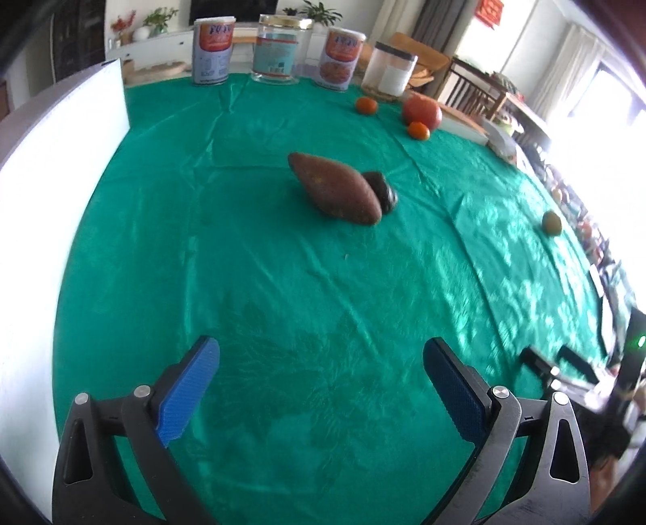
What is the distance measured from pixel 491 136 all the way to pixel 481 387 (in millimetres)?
624

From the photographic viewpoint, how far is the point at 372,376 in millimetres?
135

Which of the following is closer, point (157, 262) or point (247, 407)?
point (247, 407)

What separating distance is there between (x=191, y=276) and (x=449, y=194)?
0.918 ft

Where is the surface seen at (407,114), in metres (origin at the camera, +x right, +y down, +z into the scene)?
(0.139, -0.246, 0.327)

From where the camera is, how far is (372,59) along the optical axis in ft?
1.093

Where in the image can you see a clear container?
[391, 70]

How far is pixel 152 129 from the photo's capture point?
8.08 inches

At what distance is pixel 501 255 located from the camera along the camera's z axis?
23.2 centimetres

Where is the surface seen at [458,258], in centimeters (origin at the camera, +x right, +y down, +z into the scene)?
(12.7, -0.8, 20.6)

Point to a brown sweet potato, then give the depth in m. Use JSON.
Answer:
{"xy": [335, 188], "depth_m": 0.167}

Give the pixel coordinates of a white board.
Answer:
(49, 170)

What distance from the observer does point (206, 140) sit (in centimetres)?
20.9

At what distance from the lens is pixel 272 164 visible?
0.208 meters

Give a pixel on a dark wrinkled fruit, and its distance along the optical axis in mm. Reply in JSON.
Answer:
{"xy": [382, 190], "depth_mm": 183}

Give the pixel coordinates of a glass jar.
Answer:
(282, 53)

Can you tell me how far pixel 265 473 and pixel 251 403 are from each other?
0.041m

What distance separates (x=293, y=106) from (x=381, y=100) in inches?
8.10

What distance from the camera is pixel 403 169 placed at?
25.9cm

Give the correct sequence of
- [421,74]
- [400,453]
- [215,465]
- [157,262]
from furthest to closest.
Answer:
[421,74], [157,262], [400,453], [215,465]

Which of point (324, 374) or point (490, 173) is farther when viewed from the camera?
point (490, 173)

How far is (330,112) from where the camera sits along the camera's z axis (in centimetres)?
29.6
